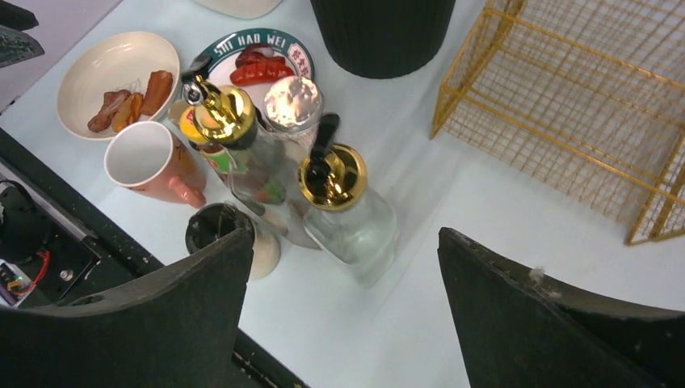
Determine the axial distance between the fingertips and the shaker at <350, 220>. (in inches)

1.2

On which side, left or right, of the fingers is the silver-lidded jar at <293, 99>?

left

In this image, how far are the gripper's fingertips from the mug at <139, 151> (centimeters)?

37.6

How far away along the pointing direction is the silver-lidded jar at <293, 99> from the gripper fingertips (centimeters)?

19.5

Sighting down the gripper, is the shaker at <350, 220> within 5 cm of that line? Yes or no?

yes

